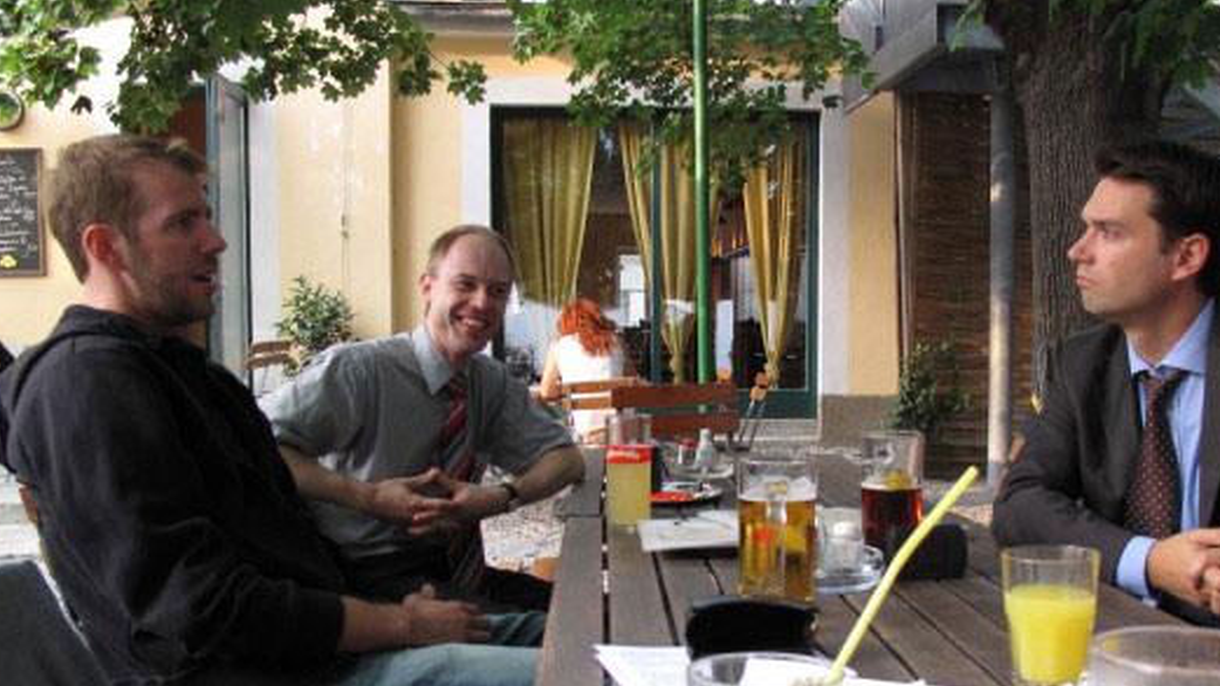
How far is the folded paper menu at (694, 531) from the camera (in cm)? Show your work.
Edges: (637, 534), (738, 528)
True span ≈ 21.2 cm
Apparent span = √((738 − 637)² + (534 − 528)²) = 101 px
Focal length ≈ 1210 px
Distance from the camera = focal length × true span / apparent span = 1210 × 21.2 / 101 = 254.0 cm
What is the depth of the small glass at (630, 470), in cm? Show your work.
Edges: (628, 413), (627, 527)
True span ≈ 25.9 cm
Apparent span = √((628 − 627)² + (527 − 413)²) = 114 px
Distance from the camera = focal length × true span / apparent span = 1210 × 25.9 / 114 = 274.9 cm
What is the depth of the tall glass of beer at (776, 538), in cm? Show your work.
Edges: (779, 454), (778, 598)
True span ≈ 23.6 cm
Apparent span = √((779 − 778)² + (598 − 454)²) = 144 px
Distance from the camera = focal length × true span / apparent span = 1210 × 23.6 / 144 = 198.3 cm
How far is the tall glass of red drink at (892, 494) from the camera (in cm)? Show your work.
Edges: (889, 430), (889, 557)
True span ≈ 24.0 cm
Apparent span = 557 − 430 = 127 px
Distance from the camera = focal length × true span / apparent span = 1210 × 24.0 / 127 = 228.7 cm
